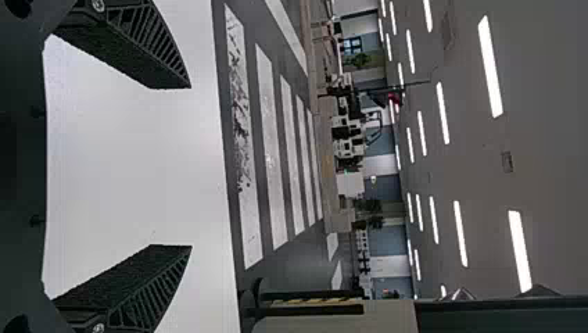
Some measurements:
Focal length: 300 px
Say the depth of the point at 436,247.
Roughly 824 cm.

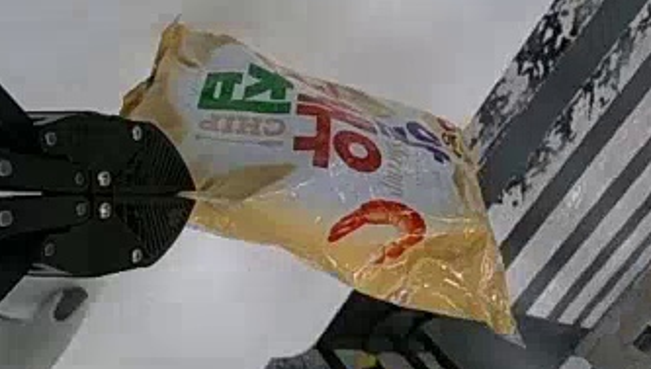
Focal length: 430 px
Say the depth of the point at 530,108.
Roughly 200 cm.

